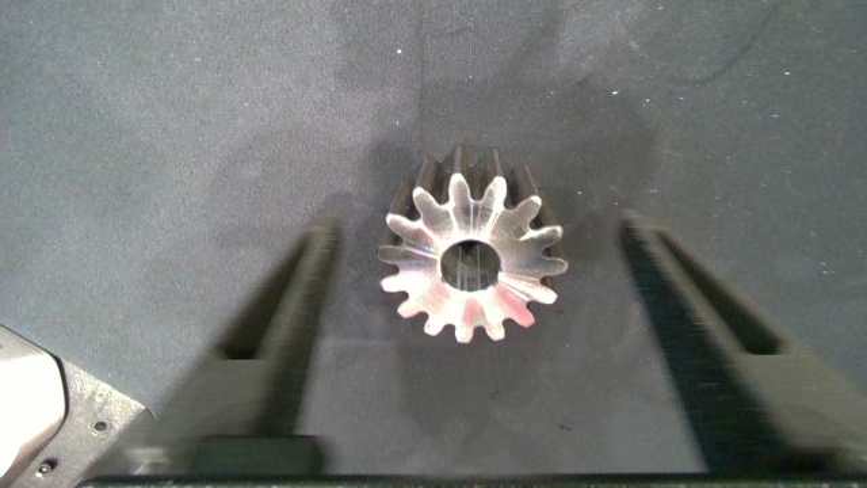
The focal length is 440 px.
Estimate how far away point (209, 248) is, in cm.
15.3
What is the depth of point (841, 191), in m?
0.131
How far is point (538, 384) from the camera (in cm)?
17.1
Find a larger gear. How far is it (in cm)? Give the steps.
Location: (474, 235)
Edge pixels: (421, 171), (508, 317)
Apparent size = √((508 − 421)² + (317 − 171)²) = 170 px
True size ≈ 4.5 cm
Distance = focal length × true size / apparent size = 440 × 4.5 / 170 = 11.6 cm
